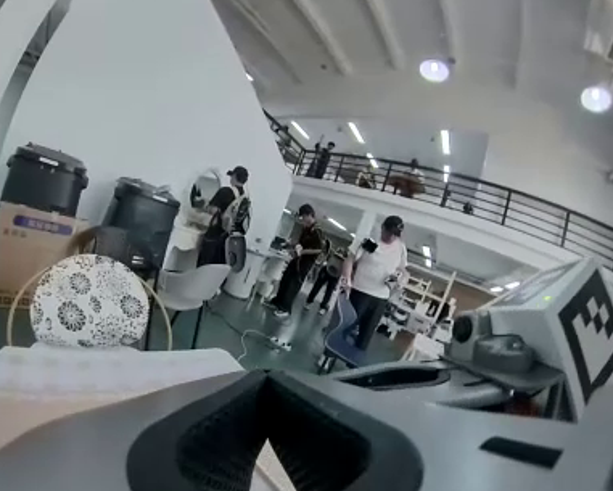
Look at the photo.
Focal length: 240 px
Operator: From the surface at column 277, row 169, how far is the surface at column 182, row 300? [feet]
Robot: approximately 9.9 ft
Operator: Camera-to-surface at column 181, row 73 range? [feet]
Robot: approximately 6.7 ft
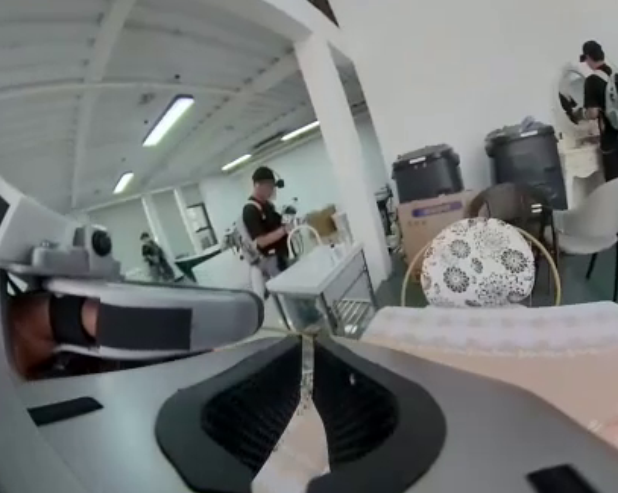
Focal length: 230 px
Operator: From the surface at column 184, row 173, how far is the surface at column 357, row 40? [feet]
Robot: approximately 13.7 ft
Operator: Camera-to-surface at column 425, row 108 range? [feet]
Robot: approximately 6.4 ft
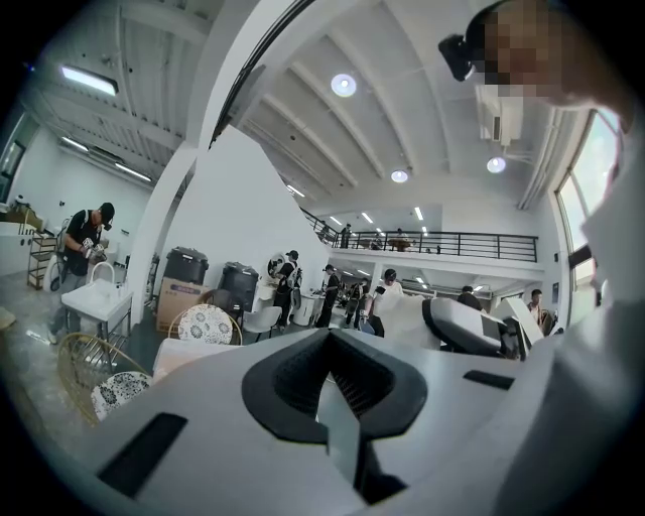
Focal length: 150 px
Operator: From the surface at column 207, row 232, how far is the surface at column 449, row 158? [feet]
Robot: approximately 23.0 ft
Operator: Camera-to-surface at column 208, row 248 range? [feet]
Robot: approximately 7.3 ft
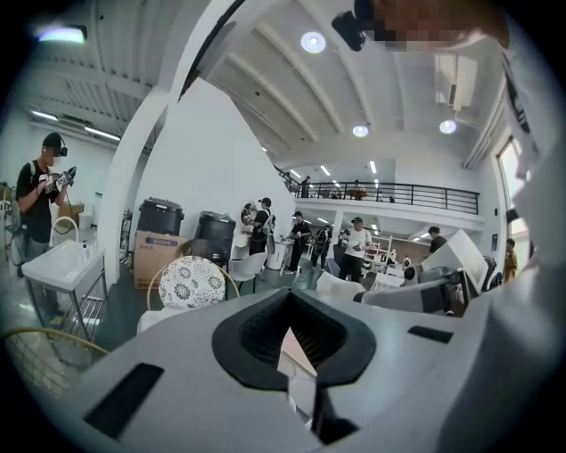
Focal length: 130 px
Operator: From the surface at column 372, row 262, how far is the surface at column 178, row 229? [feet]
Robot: approximately 17.1 ft
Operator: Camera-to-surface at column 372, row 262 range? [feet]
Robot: approximately 13.1 ft
